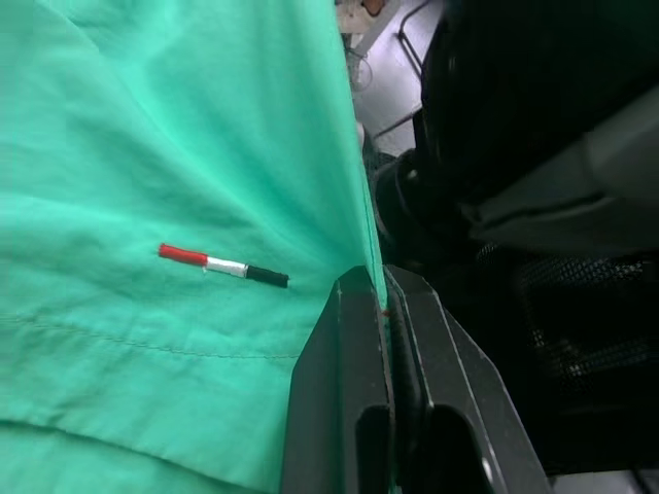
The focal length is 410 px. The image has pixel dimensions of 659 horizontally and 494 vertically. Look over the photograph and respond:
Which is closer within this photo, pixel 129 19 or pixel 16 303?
pixel 16 303

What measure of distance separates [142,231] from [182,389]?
3.9 cm

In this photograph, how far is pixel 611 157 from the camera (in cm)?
14.2

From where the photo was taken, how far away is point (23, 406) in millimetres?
80

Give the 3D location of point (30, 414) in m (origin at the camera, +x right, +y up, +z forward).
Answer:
(-0.058, -0.033, 0.080)

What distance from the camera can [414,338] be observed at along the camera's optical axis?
6.7cm

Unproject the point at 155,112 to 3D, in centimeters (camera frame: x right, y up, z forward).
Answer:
(-4.9, 3.8, 11.6)

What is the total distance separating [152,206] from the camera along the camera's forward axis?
0.104 metres

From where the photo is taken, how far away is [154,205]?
0.104 meters

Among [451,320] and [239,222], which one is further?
[239,222]

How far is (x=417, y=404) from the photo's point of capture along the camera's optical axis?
60 mm

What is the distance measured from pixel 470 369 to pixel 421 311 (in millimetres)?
13

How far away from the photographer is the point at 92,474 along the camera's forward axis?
0.266 ft

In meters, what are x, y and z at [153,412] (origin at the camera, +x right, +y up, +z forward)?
(-0.037, -0.035, 0.086)

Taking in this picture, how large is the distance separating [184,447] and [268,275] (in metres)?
0.043

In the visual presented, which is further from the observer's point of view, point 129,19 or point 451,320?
point 129,19

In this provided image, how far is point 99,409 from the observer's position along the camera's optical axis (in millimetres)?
83

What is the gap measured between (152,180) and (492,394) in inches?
3.58

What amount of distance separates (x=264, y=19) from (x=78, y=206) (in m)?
0.070

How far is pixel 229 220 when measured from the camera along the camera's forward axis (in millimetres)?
107
